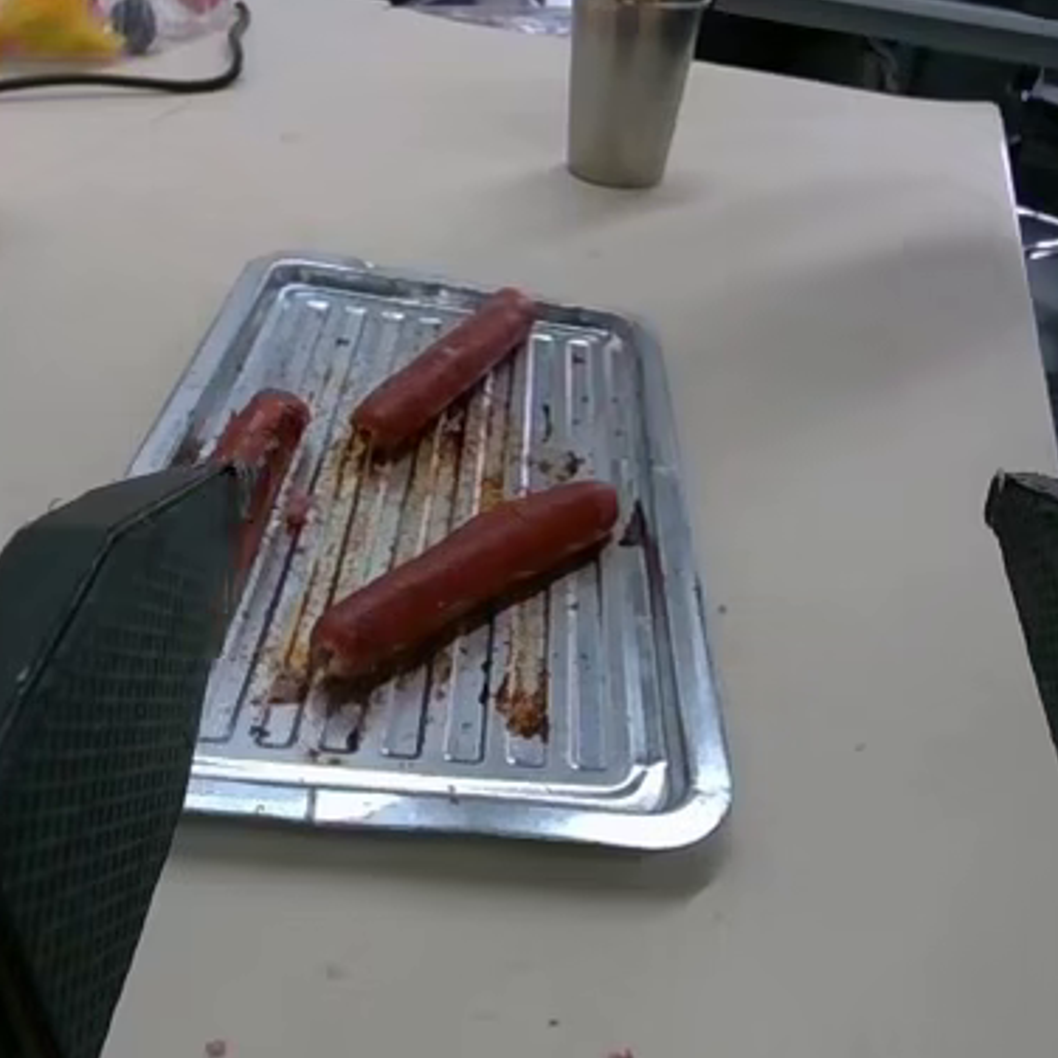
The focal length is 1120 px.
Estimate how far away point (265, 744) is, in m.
0.216
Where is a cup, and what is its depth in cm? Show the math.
Position in the image: (634, 46)
Endpoints: (636, 187), (641, 2)
Apparent size = √((641 − 636)² + (187 − 2)²) = 185 px
Real size ≈ 8.3 cm
Depth = focal length × real size ÷ apparent size = 1120 × 8.3 ÷ 185 = 50.2 cm
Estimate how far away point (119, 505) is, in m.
0.082
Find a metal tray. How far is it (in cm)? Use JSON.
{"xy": [564, 721], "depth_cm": 23.1}
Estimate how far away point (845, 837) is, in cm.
21.6
